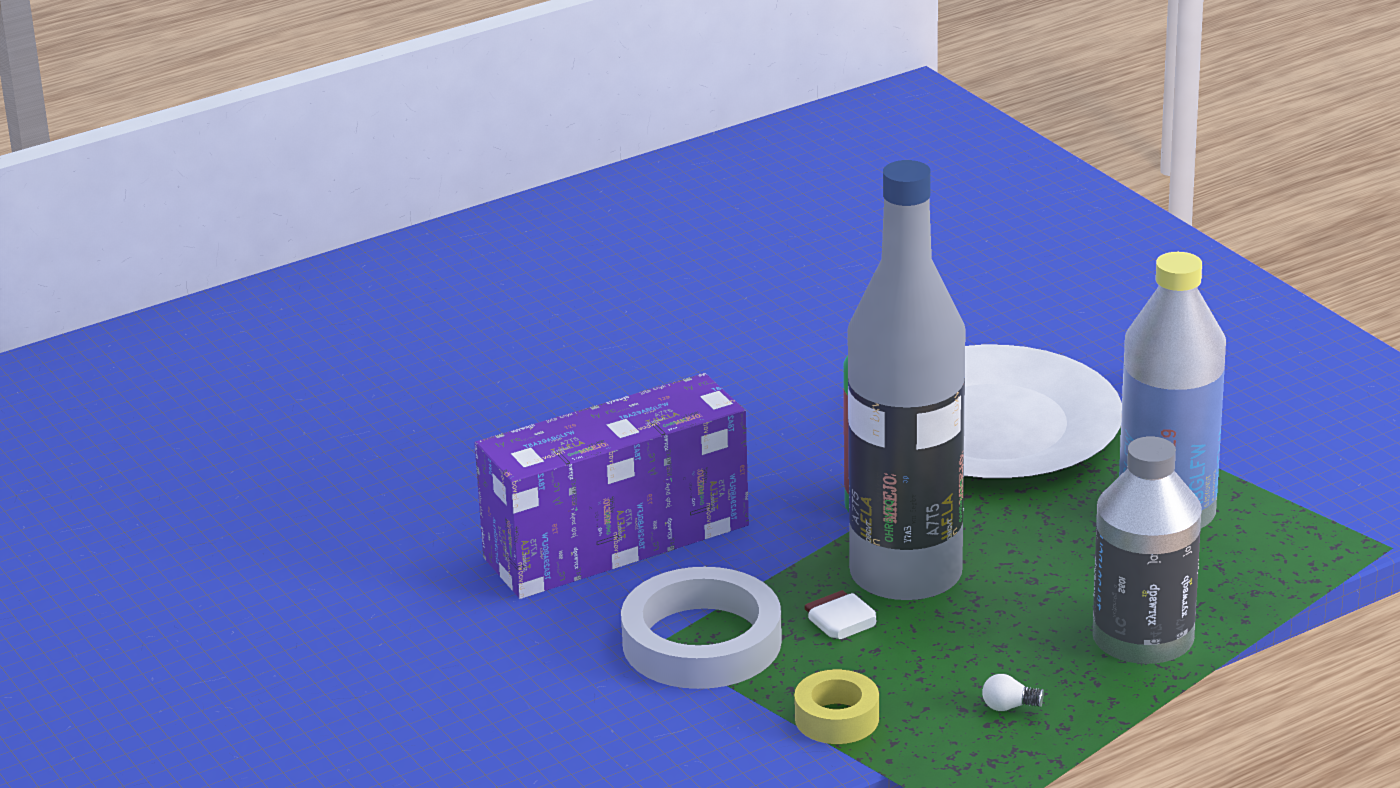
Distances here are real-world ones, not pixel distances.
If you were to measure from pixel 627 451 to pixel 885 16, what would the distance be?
77.3 cm

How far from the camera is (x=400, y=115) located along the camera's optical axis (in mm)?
2660

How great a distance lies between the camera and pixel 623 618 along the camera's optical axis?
7.171 feet

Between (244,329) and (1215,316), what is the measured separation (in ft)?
2.428

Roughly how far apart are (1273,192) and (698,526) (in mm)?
2147

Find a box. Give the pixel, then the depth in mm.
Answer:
(612, 484), 2244 mm

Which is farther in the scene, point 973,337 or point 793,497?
point 973,337

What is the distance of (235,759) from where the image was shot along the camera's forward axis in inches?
83.02

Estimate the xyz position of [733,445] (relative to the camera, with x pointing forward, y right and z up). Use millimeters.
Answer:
(2279, 23, -35)

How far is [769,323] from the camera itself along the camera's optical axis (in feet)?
8.393

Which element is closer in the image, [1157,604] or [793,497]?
[1157,604]

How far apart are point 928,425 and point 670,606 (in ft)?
0.702

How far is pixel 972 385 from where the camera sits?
8.079 feet

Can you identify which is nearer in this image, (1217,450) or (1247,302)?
(1217,450)

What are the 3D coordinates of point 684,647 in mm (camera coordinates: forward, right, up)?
(2156, -10, -163)

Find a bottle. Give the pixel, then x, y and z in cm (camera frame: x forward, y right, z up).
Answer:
[1177, 377], at (222.9, 31.7, 1.1)

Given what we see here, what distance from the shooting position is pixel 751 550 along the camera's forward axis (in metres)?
2.293

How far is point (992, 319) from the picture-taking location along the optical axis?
255.3 centimetres

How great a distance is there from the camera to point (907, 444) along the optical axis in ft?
7.130
